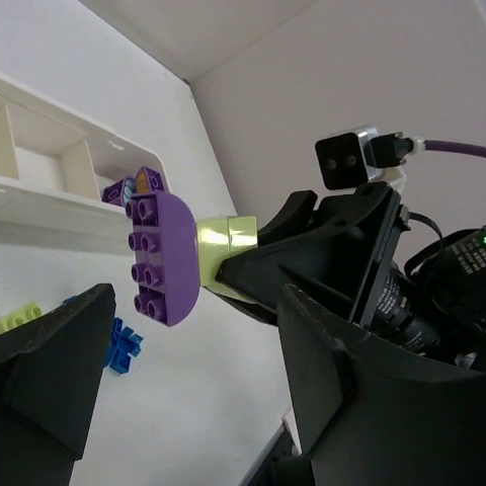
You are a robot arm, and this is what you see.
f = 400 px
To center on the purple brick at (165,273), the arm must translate left.
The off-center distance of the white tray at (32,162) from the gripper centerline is 0.165 m left.
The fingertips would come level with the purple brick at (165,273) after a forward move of 0.023 m.
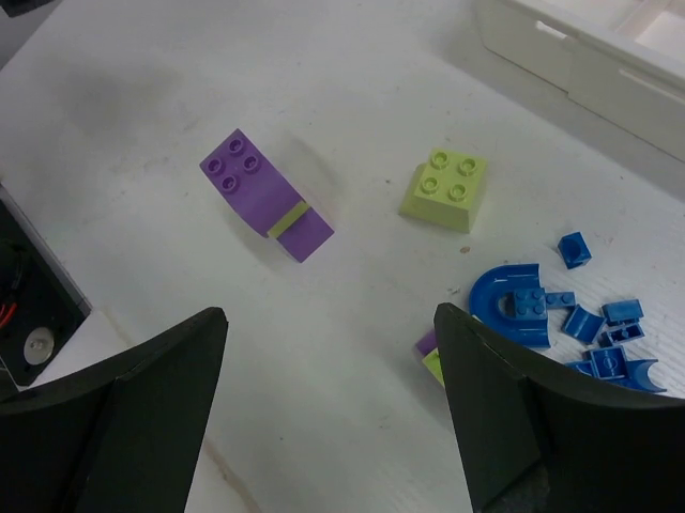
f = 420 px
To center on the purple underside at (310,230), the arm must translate left.
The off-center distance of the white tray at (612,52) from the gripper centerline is 0.138 m right.
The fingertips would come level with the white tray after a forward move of 0.129 m.
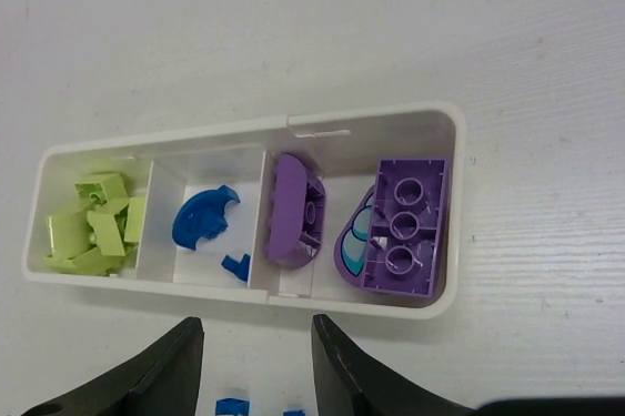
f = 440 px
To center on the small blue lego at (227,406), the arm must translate left.
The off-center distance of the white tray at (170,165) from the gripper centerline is 0.064 m left.
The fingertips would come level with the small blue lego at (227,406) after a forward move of 0.028 m.
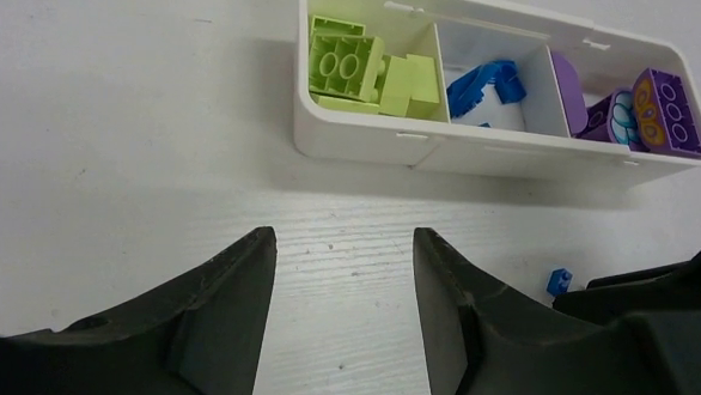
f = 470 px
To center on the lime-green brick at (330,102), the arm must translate left.
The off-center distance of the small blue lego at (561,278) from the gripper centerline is 0.129 m right.
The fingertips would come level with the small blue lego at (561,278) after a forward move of 0.059 m.
